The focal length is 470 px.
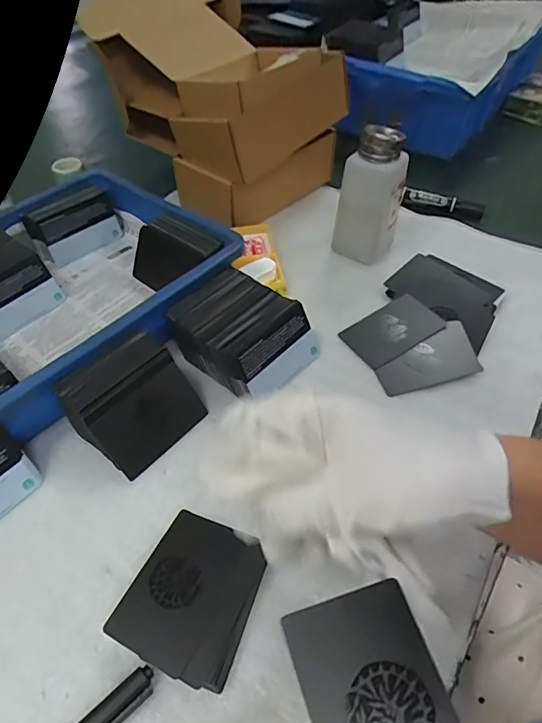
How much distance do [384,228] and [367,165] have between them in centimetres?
6.7

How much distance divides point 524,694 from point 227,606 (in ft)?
0.881

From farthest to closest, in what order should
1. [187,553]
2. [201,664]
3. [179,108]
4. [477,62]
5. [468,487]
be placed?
[477,62] > [179,108] > [187,553] > [201,664] > [468,487]

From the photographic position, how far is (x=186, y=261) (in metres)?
0.448

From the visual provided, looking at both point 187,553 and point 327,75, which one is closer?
point 187,553

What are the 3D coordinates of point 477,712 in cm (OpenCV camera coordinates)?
(15.9, 27.1, 35.9)

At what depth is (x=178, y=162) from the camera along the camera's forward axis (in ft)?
1.773

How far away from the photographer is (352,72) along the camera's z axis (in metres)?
0.658

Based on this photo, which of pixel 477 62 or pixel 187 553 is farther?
pixel 477 62

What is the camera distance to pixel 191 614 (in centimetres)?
26.7

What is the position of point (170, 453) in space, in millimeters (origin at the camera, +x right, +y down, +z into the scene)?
(-81, 73, 368)

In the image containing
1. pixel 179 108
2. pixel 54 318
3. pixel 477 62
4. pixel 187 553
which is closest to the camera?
pixel 187 553

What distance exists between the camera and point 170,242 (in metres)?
0.458

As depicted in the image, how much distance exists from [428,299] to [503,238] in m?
0.156

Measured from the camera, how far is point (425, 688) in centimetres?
18.2

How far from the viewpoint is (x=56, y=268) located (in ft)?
1.669

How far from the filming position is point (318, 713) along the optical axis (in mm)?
179

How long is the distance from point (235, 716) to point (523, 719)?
0.248m

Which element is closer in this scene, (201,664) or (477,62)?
(201,664)

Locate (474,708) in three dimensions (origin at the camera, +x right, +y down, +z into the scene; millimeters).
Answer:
(158, 270, 361)

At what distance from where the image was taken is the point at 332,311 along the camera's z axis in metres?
0.474

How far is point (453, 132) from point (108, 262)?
1.519ft

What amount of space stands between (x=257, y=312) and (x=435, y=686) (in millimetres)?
287
